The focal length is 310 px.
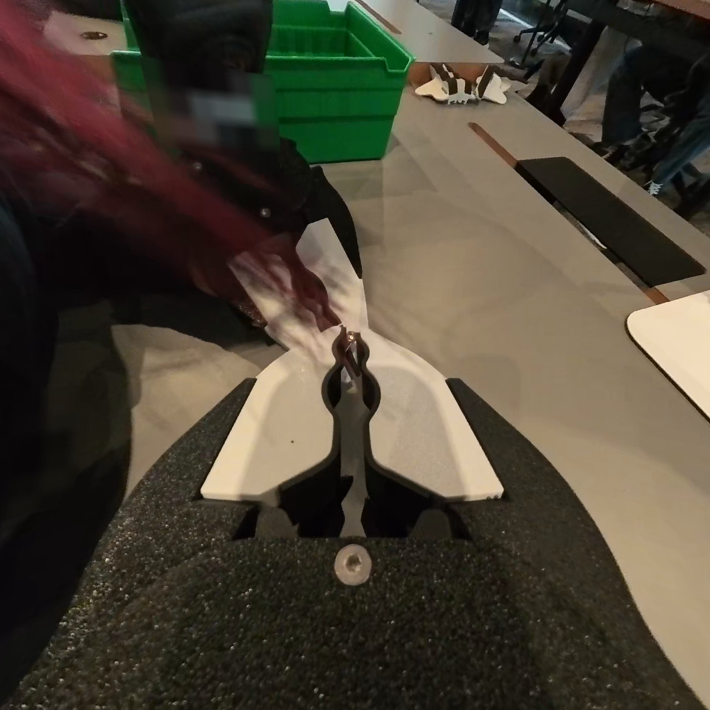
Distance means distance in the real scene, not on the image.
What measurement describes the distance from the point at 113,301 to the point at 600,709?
0.32 meters

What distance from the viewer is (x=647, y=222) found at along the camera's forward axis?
39.8 cm

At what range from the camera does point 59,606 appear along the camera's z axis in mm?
149

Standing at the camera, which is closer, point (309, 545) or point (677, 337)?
point (309, 545)

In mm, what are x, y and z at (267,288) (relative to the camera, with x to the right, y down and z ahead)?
(-48, -36, 165)

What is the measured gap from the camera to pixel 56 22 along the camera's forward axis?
1.496 feet

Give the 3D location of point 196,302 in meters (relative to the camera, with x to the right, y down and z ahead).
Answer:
(-0.133, -0.044, 0.254)

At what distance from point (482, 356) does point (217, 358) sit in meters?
0.21

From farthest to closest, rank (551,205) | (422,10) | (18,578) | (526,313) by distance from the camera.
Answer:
(422,10), (551,205), (526,313), (18,578)

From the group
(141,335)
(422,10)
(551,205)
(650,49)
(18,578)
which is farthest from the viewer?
(650,49)

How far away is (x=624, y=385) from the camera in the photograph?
0.26 metres

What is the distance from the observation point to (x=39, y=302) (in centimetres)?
18.3

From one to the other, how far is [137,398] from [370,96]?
0.37m

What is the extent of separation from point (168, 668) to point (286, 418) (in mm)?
48

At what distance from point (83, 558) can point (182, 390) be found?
100 millimetres

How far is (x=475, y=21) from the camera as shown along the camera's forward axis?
254.7cm

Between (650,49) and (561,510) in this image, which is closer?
(561,510)

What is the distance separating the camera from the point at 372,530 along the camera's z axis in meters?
0.18

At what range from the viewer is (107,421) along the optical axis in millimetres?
196

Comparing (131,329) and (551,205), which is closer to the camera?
(131,329)

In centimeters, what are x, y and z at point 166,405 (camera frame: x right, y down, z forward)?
(-12.8, 3.4, 20.6)

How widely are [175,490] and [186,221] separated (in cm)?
14.6

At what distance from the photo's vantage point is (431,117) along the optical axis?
1.617 ft
